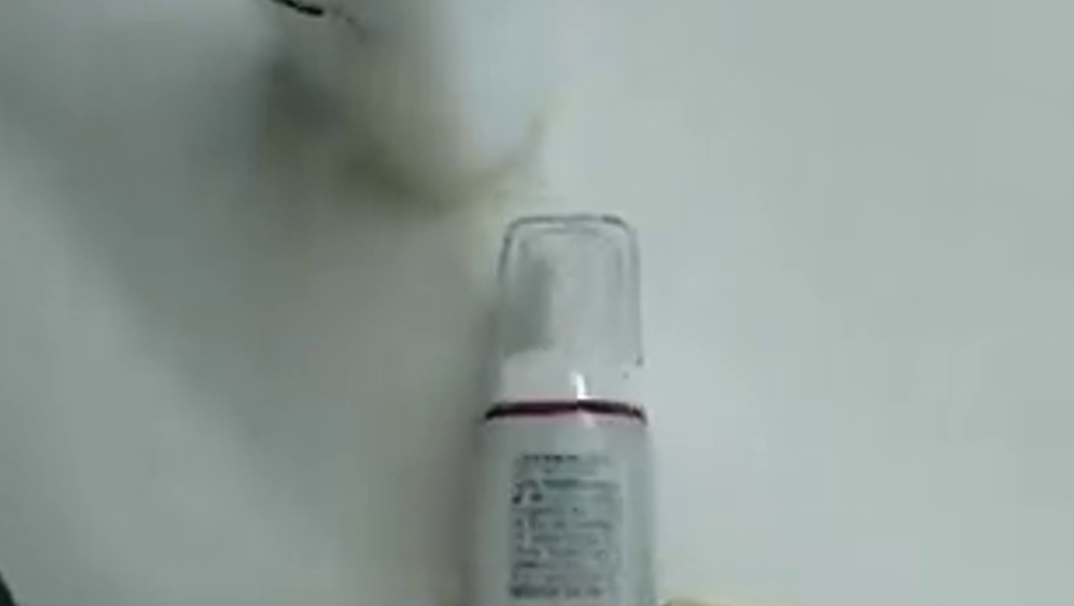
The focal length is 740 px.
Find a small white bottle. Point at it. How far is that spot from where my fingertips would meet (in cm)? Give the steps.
Where the fingertips would meet: at (628, 590), depth ≈ 12.8 cm
Small white bottle: at (564, 481), depth ≈ 11.1 cm
Forward = object depth - fingertip depth = 11.1 - 12.8 = -1.7 cm
Right of the fingertips ≈ -1.2 cm
Down from the fingertips ≈ -2.6 cm
Straight-line distance = sqrt(forward^2 + right^2 + down^2) = sqrt((-1.7)^2 + (-1.2)^2 + (-2.6)^2) = 3.3 cm
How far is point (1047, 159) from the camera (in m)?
0.19
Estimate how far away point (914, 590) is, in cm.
13.6
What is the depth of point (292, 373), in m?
0.15
